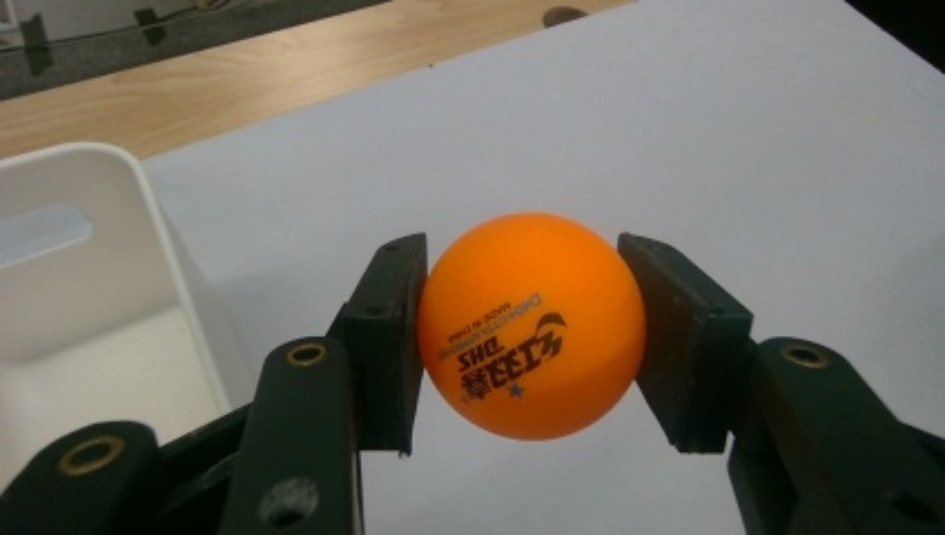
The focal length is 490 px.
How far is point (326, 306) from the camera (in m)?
0.25
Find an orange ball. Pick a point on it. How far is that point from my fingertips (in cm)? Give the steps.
Where the fingertips would meet: at (515, 276), depth ≈ 11.2 cm
Orange ball: at (531, 324), depth ≈ 7.9 cm
Forward = object depth − fingertip depth = 7.9 − 11.2 = -3.3 cm
Right of the fingertips ≈ 0.0 cm
Down from the fingertips ≈ 0.7 cm
Distance = √(forward² + right² + down²) = √((-3.3)² + 0.0² + 0.7²) = 3.4 cm
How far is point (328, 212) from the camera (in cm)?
27.4
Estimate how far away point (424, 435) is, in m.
0.22
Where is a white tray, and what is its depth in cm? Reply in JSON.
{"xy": [79, 302], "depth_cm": 20.5}
